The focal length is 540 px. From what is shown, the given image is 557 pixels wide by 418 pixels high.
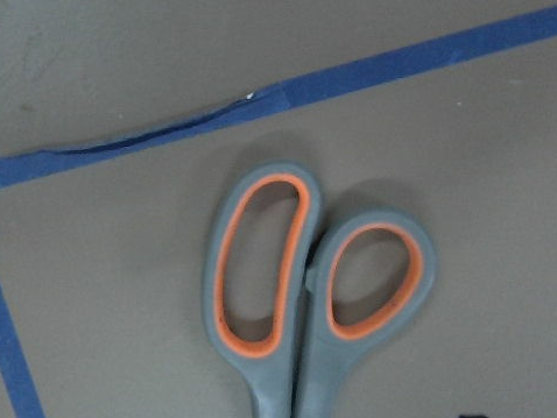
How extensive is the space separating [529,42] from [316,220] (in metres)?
0.097

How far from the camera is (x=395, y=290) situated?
19.9cm

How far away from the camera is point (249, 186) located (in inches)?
7.38

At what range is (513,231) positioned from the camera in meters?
0.201

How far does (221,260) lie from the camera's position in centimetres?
18.9

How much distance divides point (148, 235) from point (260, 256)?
4.0cm

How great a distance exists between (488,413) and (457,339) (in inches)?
1.29

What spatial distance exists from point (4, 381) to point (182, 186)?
0.317 ft

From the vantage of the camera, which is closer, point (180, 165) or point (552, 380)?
point (180, 165)

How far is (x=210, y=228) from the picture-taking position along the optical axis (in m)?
0.191

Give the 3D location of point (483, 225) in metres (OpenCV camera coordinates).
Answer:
(0.074, 0.006, 0.200)

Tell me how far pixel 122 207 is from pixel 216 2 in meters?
0.076

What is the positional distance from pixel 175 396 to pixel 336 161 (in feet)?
0.341

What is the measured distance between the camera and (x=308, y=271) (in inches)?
7.36

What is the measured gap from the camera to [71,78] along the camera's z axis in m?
0.182

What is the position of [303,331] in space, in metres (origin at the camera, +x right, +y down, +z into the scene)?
(0.009, 0.043, 0.191)

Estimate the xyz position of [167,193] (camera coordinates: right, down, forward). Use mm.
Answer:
(-39, -5, 188)

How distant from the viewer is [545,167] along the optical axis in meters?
0.200

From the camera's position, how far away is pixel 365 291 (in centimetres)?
19.7
